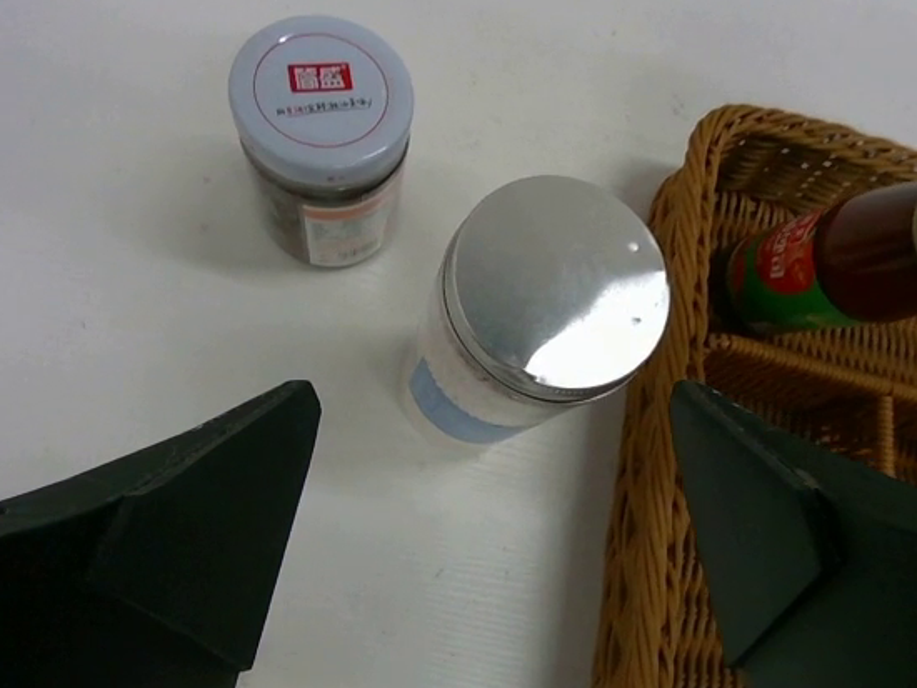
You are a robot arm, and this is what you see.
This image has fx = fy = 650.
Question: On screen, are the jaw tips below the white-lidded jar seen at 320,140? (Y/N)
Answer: Y

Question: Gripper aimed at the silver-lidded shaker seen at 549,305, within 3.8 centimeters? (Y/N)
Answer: Y

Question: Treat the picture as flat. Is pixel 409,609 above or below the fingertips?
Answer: Below

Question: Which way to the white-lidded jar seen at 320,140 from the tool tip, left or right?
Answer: Left

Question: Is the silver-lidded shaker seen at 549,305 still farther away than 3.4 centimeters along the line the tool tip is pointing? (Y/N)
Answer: N

